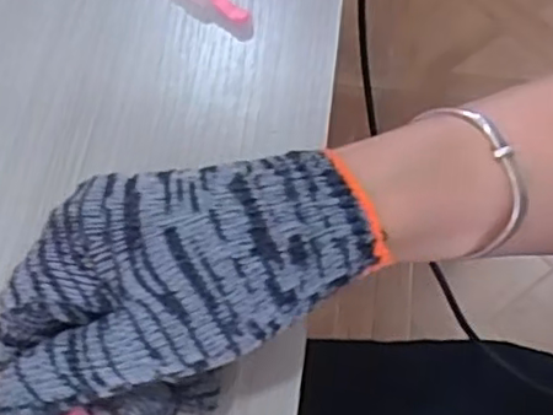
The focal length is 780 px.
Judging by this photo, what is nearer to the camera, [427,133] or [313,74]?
[427,133]

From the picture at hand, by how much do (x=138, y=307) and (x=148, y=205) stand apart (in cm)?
3.1

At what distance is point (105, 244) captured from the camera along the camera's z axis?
0.745 ft

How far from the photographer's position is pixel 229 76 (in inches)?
14.37

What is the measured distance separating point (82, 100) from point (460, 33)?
1.072 metres

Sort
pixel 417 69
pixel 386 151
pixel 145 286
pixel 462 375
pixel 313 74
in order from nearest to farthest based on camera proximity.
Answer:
pixel 145 286
pixel 386 151
pixel 313 74
pixel 462 375
pixel 417 69

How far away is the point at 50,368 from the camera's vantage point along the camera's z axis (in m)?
0.233

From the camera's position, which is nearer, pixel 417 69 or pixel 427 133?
pixel 427 133

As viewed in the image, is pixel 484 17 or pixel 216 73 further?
pixel 484 17

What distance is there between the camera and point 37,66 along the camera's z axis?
36.4 cm

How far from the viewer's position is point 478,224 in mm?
285

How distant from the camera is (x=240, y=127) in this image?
355 millimetres

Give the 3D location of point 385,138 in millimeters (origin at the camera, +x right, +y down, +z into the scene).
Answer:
(39, -25, 277)

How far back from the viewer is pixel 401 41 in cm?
129.3

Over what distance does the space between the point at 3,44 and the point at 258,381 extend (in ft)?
0.685

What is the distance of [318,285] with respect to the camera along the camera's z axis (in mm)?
238

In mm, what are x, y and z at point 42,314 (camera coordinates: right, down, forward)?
(-72, 33, 236)

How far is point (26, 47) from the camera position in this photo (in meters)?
0.371

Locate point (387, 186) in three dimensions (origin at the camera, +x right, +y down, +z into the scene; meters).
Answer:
(0.035, -0.007, 0.248)

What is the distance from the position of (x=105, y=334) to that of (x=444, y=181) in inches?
4.79

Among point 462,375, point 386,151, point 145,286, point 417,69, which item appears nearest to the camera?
point 145,286

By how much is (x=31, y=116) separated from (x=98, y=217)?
0.453 ft
